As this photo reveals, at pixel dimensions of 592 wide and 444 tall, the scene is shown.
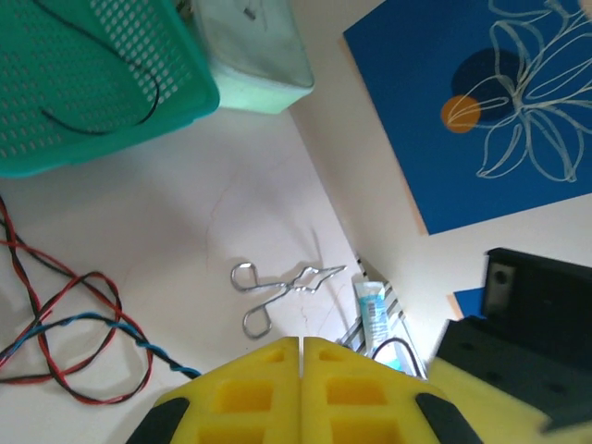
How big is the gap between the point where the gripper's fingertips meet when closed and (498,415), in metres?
0.059

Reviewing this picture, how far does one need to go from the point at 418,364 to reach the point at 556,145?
1.669 feet

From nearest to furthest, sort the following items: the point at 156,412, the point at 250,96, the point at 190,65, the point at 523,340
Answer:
the point at 156,412, the point at 523,340, the point at 190,65, the point at 250,96

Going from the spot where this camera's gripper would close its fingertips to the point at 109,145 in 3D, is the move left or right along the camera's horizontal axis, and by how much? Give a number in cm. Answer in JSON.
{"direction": "left", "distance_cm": 16.9}

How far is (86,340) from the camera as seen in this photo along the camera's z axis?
358mm

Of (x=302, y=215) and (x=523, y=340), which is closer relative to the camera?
(x=523, y=340)

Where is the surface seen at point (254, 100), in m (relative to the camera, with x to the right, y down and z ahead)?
(-0.066, -0.193, 0.578)

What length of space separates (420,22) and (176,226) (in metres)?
0.506

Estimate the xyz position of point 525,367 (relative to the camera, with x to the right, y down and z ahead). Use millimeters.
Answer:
(74, 47, 117)

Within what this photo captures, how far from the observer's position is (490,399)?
104 mm

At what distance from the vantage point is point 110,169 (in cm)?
42.1

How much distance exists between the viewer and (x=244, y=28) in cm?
53.7

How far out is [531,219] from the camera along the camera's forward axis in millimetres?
598

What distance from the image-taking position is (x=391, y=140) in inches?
26.97

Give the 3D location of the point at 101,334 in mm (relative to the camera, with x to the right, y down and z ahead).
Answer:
(-200, 116, 369)

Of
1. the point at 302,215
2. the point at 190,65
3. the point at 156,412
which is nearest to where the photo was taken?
the point at 156,412

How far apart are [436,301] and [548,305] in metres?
0.645

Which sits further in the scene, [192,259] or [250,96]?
[250,96]

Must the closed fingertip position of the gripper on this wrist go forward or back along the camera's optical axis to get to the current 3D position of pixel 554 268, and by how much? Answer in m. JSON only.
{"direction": "forward", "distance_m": 0.047}

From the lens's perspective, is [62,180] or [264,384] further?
[62,180]

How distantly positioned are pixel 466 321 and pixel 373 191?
1.972ft

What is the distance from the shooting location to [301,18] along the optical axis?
0.705m

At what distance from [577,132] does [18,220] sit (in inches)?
28.10

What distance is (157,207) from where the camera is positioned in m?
0.451

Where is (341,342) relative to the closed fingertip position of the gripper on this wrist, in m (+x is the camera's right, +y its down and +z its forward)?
(0.077, 0.176, 0.537)

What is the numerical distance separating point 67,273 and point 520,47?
2.168 feet

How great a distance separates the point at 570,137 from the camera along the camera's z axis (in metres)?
0.533
